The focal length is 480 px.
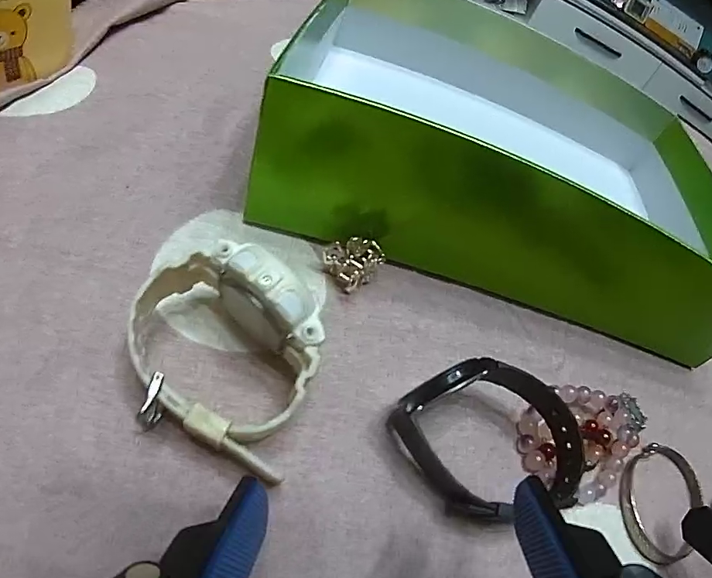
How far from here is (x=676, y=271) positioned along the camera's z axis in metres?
0.18

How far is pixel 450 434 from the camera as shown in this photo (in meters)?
0.17

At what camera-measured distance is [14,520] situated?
0.11m

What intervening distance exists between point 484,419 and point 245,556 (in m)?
0.12

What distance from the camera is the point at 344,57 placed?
1.047 ft

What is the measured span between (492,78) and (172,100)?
22.6 centimetres

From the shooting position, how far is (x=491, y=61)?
31.6cm

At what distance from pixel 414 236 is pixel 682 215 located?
0.755ft

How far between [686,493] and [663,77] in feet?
6.97

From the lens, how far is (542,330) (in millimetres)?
217

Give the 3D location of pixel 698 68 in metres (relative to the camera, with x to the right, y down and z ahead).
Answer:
(1.559, -1.128, 1.640)

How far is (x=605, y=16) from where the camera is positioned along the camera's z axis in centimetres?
148.6

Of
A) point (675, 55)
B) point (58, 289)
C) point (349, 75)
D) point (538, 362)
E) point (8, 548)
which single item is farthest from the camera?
point (675, 55)

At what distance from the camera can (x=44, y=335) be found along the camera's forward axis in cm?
14.8

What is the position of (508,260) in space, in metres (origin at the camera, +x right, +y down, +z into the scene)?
(0.066, -0.014, 0.200)

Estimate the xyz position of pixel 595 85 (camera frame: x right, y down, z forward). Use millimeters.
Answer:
(178, -164, 310)

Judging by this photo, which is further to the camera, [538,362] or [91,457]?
[538,362]

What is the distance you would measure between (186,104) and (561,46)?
25.6cm

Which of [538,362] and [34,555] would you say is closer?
[34,555]

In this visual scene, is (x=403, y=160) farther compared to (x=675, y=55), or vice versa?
(x=675, y=55)

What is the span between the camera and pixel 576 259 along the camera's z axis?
191 millimetres

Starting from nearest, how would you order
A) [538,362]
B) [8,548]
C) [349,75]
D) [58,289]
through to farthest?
[8,548]
[58,289]
[538,362]
[349,75]

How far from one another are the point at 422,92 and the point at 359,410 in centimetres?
24.4
